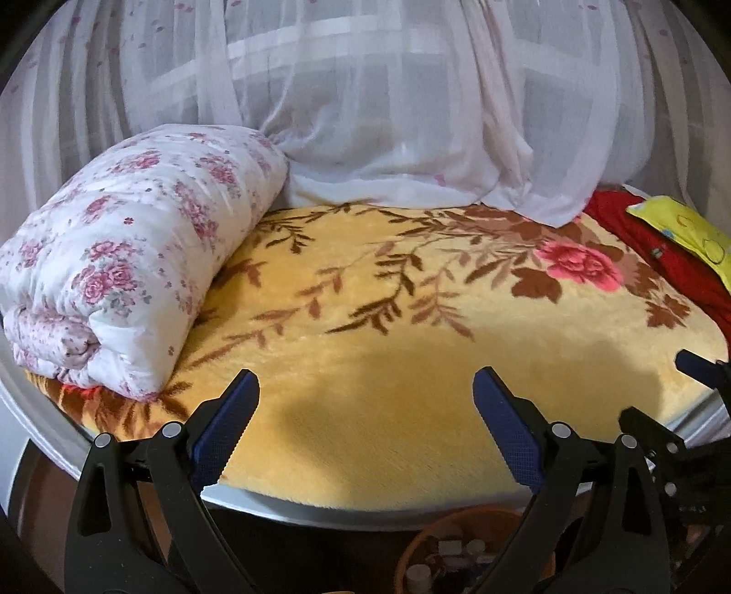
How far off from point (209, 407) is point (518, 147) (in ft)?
2.272

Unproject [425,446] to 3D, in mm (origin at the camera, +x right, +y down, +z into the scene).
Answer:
(44, 114, 190)

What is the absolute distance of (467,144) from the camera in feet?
1.817

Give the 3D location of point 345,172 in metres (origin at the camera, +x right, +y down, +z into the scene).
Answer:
(-0.058, -0.322, 0.675)

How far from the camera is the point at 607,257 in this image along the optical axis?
43.6 cm

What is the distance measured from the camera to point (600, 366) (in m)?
0.213

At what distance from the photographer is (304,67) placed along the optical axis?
48.7 cm

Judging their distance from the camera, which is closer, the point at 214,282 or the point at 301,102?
the point at 214,282

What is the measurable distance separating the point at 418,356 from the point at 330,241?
0.339 metres

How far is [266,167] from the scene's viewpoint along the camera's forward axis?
536 mm

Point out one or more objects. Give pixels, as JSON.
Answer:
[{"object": "rolled pink-flowered quilt", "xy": [124, 274]}]

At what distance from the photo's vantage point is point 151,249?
0.224 metres

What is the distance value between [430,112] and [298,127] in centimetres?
33.0

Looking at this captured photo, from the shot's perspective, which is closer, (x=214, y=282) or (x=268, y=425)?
(x=268, y=425)

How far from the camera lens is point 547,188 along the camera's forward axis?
0.582 m

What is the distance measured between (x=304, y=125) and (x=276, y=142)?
10.0 cm

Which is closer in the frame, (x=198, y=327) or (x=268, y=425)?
(x=268, y=425)

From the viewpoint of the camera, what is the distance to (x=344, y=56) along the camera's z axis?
0.473 m
